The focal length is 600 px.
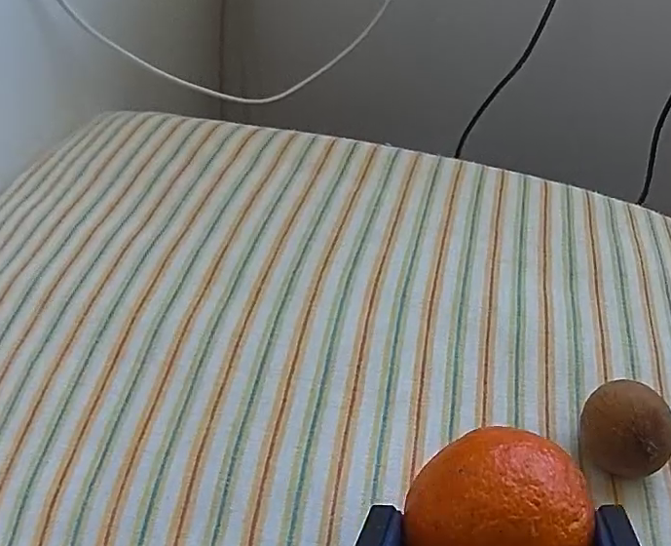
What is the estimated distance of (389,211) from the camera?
0.741ft

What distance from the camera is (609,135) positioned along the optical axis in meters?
0.37

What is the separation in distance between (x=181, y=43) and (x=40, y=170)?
0.16 meters

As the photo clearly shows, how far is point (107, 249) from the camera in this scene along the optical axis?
0.675 feet

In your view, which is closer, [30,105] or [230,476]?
[230,476]

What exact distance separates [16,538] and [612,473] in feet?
0.52

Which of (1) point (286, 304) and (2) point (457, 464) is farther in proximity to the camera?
(1) point (286, 304)

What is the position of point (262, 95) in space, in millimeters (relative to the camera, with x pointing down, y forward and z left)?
(-132, 434, 59)

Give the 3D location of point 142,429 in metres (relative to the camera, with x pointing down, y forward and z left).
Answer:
(0.039, 0.152, 0.054)

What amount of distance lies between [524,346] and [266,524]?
96 mm

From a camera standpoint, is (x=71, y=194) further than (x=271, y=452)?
Yes

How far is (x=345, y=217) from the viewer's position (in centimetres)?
22.2

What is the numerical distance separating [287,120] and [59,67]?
20.5 cm

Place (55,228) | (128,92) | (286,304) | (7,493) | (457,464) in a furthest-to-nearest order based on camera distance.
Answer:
(128,92) > (55,228) > (286,304) > (7,493) > (457,464)

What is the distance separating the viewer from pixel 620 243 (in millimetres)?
218

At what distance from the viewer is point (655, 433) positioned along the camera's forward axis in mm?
132

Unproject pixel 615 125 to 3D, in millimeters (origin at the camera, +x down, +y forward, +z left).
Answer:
(-104, 360, -180)

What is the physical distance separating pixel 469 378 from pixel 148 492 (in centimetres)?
9.5

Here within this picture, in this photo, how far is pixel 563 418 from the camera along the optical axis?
0.16 meters

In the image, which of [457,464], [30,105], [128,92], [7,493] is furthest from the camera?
[128,92]

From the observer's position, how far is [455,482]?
0.10 meters

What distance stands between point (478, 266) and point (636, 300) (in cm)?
5.8

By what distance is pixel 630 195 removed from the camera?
15.26 inches
